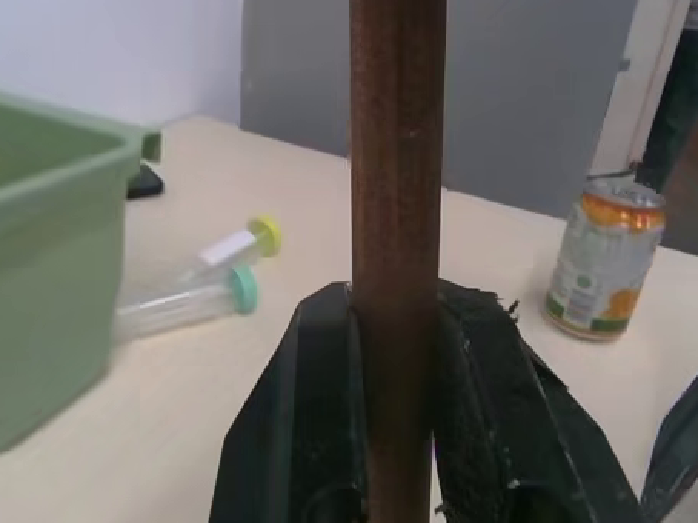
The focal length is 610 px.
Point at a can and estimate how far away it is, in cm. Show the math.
Location: (615, 226)
Opposite edges: (575, 334), (632, 181)
Size in pixels = √((632 − 575)² + (334 − 181)²) = 163 px
Actual size ≈ 11.0 cm
Depth = focal length × actual size ÷ size in pixels = 610 × 11.0 ÷ 163 = 41.2 cm
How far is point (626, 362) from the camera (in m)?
0.41
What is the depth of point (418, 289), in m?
0.08
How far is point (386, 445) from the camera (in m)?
0.09
